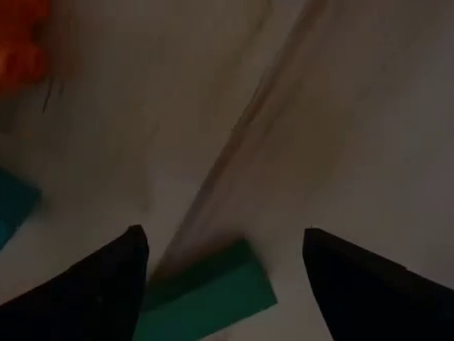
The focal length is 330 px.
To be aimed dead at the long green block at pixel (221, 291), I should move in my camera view down.
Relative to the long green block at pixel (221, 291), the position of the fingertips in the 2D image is higher.
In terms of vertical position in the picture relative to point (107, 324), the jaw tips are further up.
